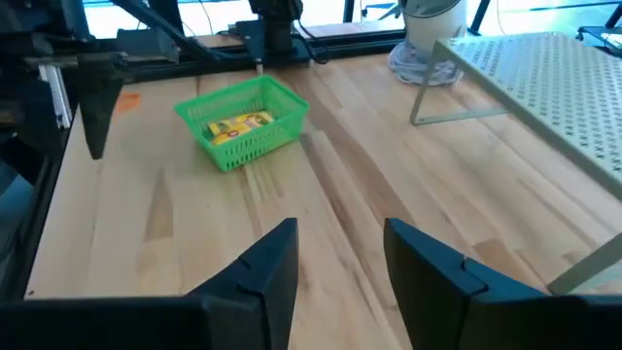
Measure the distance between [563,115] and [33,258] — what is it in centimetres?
55.3

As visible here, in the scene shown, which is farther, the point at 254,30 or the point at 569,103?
the point at 254,30

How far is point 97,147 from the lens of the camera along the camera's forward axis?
26.2cm

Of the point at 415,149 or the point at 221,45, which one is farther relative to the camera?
the point at 221,45

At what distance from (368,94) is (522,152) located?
0.27 m

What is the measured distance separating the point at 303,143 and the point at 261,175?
0.09 meters

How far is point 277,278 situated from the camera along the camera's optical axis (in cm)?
6.8

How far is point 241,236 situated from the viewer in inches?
13.78

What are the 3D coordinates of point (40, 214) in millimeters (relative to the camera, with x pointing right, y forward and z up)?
(-317, 355, -46)

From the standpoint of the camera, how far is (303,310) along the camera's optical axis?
29.6 centimetres

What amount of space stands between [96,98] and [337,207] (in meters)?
0.27

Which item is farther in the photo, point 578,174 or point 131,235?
point 578,174

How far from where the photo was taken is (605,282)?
0.33 m

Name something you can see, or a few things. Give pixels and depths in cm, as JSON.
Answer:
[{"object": "green basket", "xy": [243, 121], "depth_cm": 45.8}, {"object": "shelf", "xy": [544, 67], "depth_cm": 37.7}]

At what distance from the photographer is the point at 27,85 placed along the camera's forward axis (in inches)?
9.78

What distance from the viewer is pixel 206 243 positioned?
34.1cm

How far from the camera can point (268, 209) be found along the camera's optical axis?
378 millimetres

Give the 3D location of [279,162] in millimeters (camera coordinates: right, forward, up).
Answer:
(-52, 437, 16)
